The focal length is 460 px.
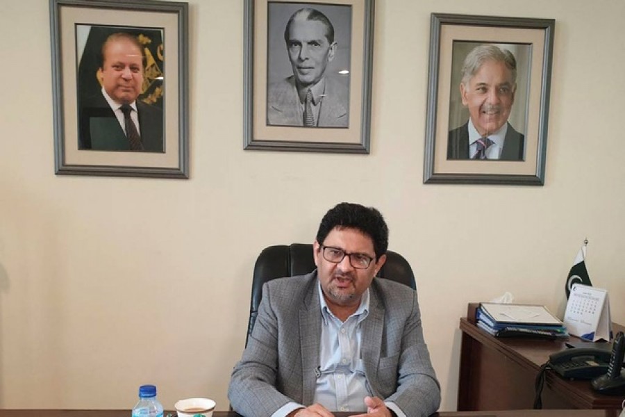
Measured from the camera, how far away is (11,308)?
80.3 inches

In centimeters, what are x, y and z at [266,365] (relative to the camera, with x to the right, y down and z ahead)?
(-14, 47, 135)

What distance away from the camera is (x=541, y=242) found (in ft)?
7.25

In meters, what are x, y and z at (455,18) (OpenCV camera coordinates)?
(0.64, -0.86, 2.05)

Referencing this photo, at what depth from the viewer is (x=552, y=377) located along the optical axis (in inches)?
58.7

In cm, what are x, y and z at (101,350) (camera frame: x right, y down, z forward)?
(-97, 65, 208)

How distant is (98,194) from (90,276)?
14.7 inches

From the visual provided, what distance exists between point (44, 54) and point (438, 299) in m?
2.09

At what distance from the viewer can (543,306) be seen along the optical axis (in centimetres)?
218

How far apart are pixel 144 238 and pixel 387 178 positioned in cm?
115

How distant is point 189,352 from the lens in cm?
211

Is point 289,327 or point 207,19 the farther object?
point 207,19

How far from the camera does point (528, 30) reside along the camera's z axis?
2104 mm

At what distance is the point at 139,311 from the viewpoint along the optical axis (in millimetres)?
2090

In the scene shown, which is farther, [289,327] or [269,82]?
[269,82]

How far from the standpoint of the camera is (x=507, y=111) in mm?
2137

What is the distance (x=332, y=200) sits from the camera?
212 centimetres

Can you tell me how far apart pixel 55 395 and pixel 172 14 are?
179 cm

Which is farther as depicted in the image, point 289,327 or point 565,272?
point 565,272

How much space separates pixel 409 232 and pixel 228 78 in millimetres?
1091

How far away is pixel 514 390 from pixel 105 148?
1.98 meters
